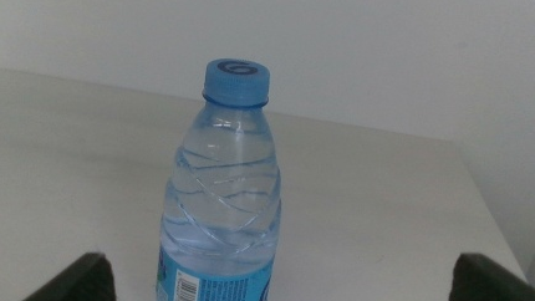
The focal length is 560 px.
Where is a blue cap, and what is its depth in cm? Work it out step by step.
Position in the image: (238, 77)
Endpoints: (206, 79), (268, 87)
Size in the image = √((268 − 206)² + (87 − 79)²) = 63 px
Actual size ≈ 3.0 cm
Depth = focal length × actual size ÷ size in the image = 560 × 3.0 ÷ 63 = 26.7 cm
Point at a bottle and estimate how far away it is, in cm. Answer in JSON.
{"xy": [222, 214], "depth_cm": 27.6}
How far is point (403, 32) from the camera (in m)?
0.612
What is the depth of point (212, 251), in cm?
28.0
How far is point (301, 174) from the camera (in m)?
0.532
